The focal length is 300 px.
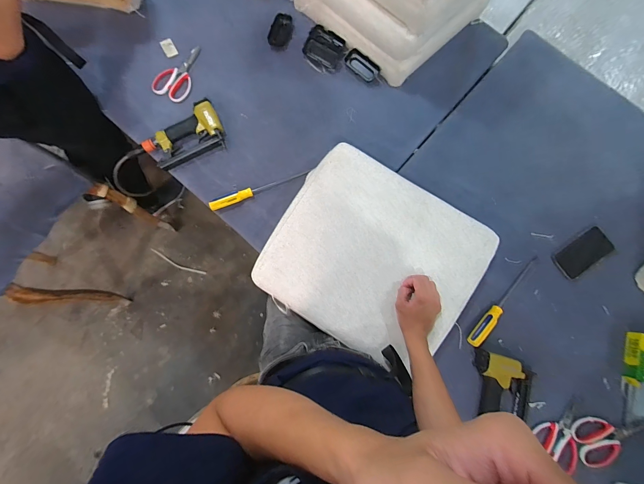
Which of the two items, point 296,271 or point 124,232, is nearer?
point 296,271

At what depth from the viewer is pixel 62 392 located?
150.1cm

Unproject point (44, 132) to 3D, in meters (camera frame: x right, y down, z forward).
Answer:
(-0.727, -0.286, 0.775)

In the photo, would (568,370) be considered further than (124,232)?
No

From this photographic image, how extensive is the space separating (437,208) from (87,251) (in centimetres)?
182.9

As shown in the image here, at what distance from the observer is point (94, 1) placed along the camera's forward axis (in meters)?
0.944

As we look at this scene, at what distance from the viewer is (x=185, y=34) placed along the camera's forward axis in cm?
94.2

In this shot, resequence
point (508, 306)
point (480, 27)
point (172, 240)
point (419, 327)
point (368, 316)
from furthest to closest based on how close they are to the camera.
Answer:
point (172, 240), point (480, 27), point (508, 306), point (368, 316), point (419, 327)

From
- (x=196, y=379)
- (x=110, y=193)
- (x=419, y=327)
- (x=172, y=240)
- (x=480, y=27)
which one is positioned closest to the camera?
(x=419, y=327)

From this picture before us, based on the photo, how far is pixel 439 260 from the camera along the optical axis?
694 mm

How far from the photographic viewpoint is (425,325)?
622 mm

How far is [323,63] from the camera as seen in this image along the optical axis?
2.992 ft

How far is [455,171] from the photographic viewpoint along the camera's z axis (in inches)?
34.13

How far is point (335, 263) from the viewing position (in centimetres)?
69.9

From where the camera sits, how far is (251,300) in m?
1.486

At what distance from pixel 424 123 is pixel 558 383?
30.39 inches

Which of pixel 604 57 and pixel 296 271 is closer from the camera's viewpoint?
pixel 296 271

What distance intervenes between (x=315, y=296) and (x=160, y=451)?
44.1 centimetres

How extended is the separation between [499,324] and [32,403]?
2163mm

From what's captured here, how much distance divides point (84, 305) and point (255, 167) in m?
1.369

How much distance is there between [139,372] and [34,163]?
105.9 centimetres

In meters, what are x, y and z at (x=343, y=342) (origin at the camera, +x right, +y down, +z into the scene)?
(0.050, 0.231, 0.677)

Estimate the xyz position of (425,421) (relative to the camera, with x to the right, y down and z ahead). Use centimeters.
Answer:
(17.2, 29.9, 49.3)
